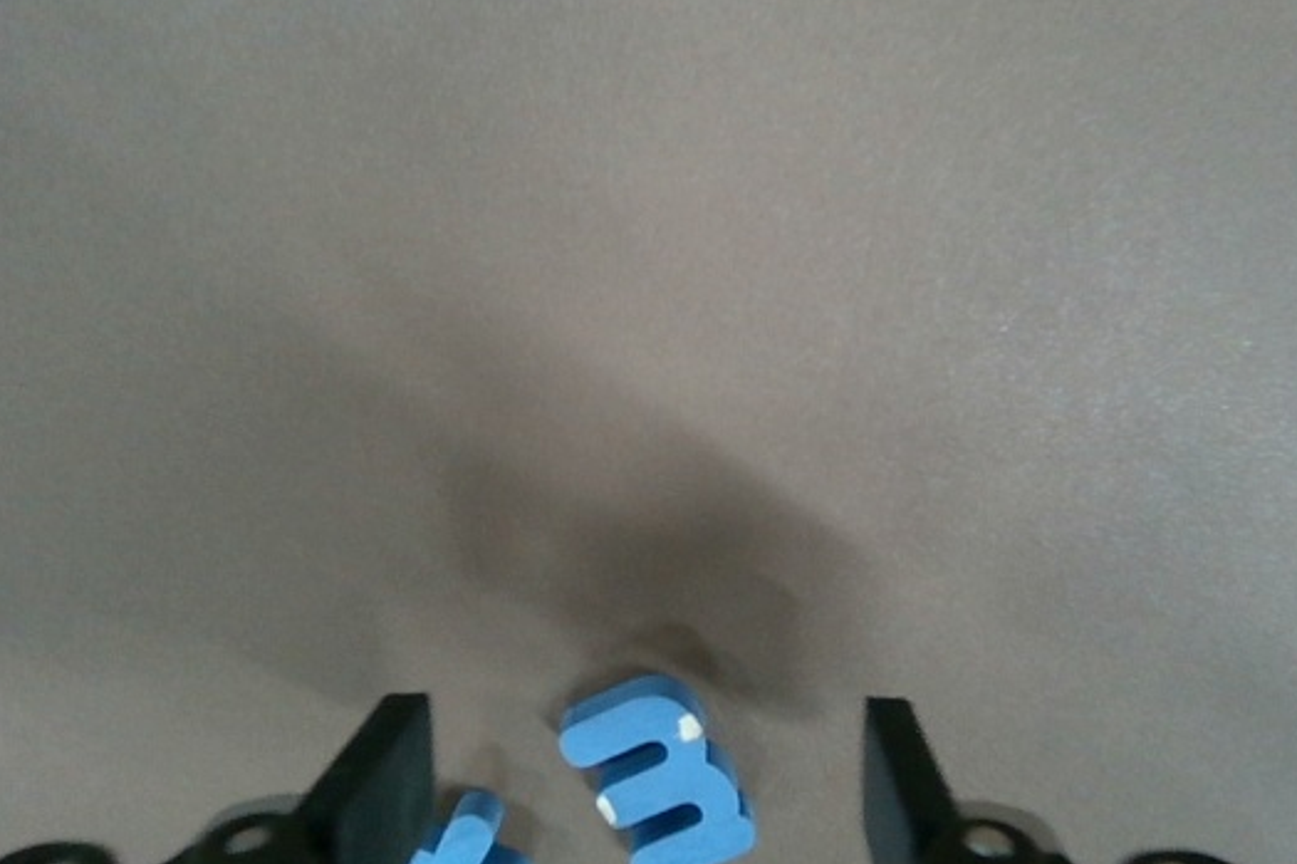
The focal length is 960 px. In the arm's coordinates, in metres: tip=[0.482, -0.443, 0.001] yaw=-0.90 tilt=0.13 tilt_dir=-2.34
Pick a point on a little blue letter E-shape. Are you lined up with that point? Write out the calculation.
Little blue letter E-shape: pixel (667, 786)
Going straight down, the gripper lands at: (645, 769)
Offset right in the picture: about 0.003 m
Offset up in the picture: about -0.003 m
Picture right, in the arm's axes = (cos(yaw), sin(yaw)) = (cos(-0.90), sin(-0.90)) = (0.622, -0.783)
Picture up, in the arm's axes = (-sin(yaw), cos(yaw)) = (0.783, 0.622)
Move = offset right * picture right + offset up * picture up = 0.003 * (0.622, -0.783) + (-0.003) * (0.783, 0.622) = (0.000, -0.004) m
New position = tip + move = (0.482, -0.443) + (0.000, -0.004) = (0.482, -0.447) m
Distance to move = sqrt(0.000^2 + (-0.004)^2) = 0.004 m
Lined up (within 0.02 m)? 0.004 < 0.02, so yes
